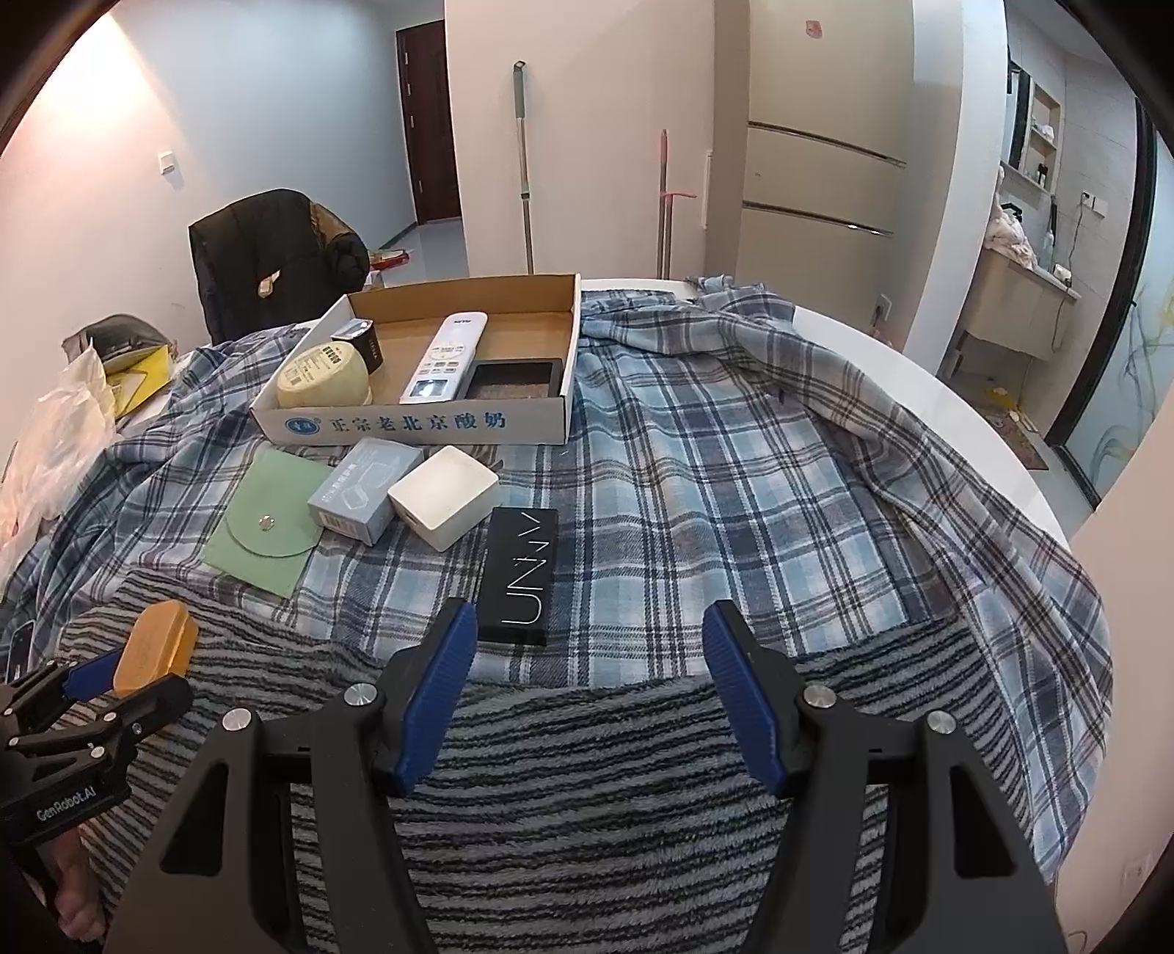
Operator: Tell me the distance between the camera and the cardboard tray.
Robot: roughly 10.9 in
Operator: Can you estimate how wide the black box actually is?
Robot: roughly 1.3 in
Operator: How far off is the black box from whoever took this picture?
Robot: roughly 7.9 in
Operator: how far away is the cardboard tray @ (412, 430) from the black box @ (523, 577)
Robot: roughly 5.5 in
